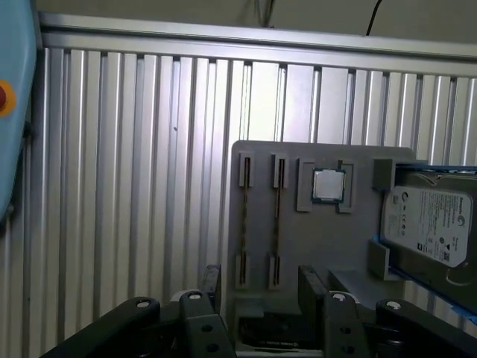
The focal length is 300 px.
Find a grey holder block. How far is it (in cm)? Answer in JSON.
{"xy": [378, 253], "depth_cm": 31.5}
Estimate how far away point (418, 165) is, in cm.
27.7
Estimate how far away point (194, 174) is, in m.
0.331
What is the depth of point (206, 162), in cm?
33.1
